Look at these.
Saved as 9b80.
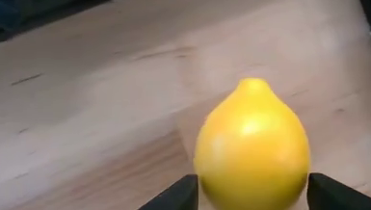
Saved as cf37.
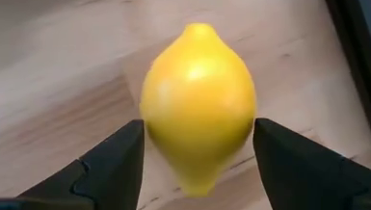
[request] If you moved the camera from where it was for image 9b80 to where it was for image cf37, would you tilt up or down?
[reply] down
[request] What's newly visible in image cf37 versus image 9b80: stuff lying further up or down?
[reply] down
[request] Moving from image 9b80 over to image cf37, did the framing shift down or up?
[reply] down
